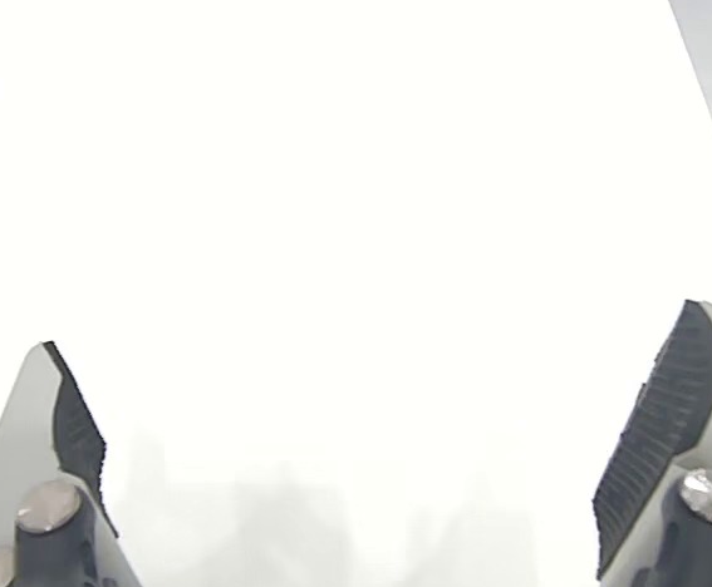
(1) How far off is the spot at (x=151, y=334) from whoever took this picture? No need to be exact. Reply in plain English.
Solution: Relative to the camera, the spot at (x=151, y=334) sits at a depth of 0.21 meters.
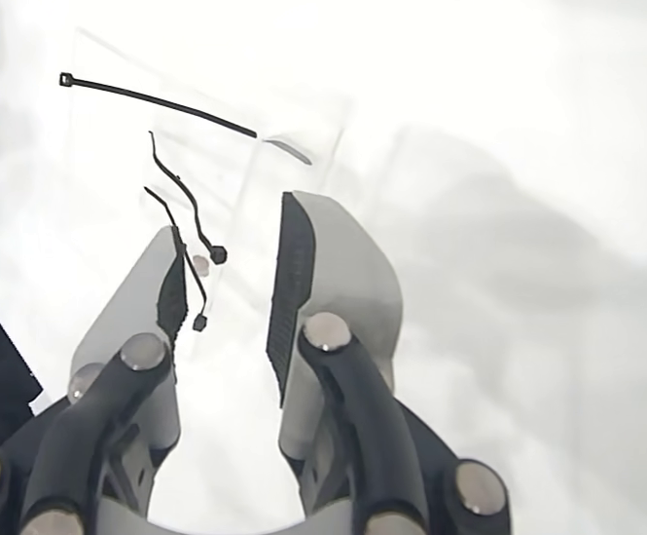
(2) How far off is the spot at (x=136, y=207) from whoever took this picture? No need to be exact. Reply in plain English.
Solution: Relative to the camera, the spot at (x=136, y=207) sits at a depth of 0.22 meters.
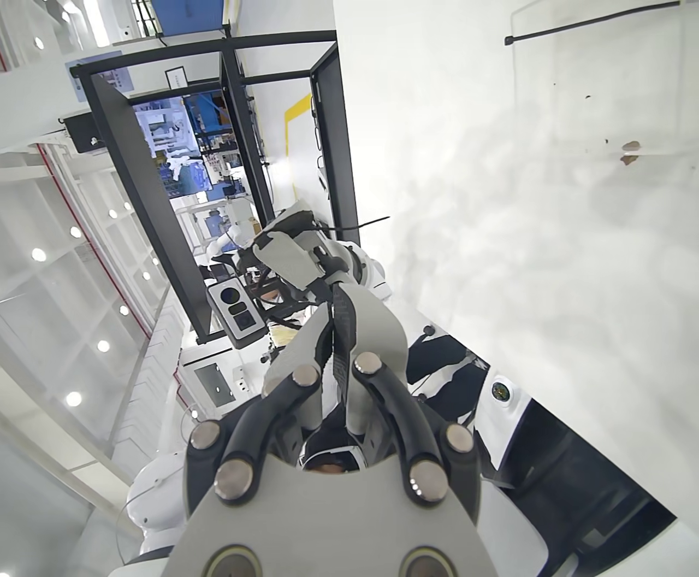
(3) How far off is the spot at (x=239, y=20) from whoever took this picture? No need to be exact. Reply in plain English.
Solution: Relative to the camera, the spot at (x=239, y=20) sits at a depth of 2.89 meters.
